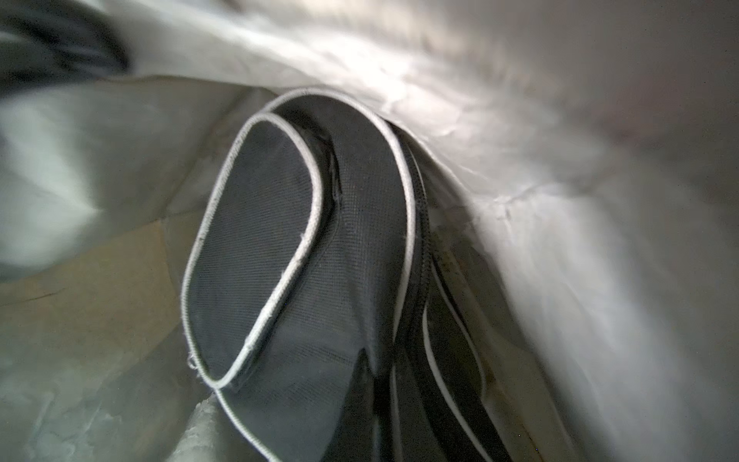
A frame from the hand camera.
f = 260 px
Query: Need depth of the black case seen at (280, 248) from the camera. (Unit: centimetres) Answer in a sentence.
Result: The depth is 11.9cm.
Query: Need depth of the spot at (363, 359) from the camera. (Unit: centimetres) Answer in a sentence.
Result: The depth is 8.7cm.
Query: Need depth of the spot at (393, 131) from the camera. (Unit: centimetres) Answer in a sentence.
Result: The depth is 9.9cm.
